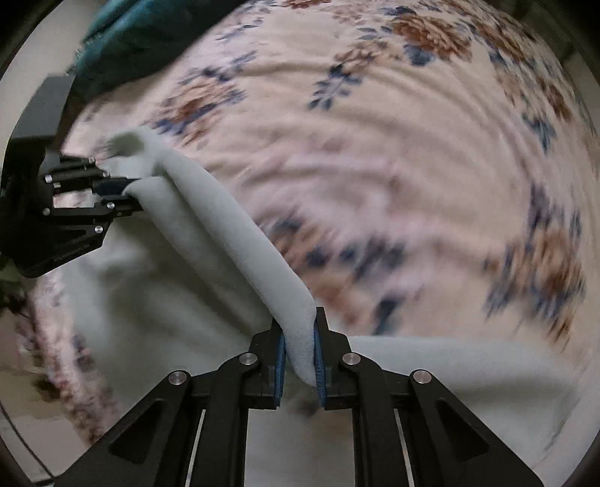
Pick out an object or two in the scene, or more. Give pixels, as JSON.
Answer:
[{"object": "roll", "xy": [225, 225]}]

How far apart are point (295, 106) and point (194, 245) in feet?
0.419

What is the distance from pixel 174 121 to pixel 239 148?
105 millimetres

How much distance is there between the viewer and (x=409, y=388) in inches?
2.42

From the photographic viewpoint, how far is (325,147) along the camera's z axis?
147 millimetres

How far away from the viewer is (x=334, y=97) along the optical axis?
148mm

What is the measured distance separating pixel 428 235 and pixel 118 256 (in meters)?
0.244

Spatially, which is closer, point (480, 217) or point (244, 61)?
point (480, 217)

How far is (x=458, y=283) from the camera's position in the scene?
0.124 meters

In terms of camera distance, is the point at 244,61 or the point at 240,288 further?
the point at 244,61

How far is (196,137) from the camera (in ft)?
0.576

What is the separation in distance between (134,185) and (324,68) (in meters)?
0.185

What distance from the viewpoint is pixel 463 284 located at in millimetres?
123

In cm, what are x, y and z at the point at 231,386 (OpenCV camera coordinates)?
(-2.1, 4.1, 6.1)

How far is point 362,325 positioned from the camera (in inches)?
5.37

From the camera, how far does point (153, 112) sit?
201mm

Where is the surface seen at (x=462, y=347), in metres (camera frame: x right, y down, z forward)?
(0.105, 0.060, 0.115)
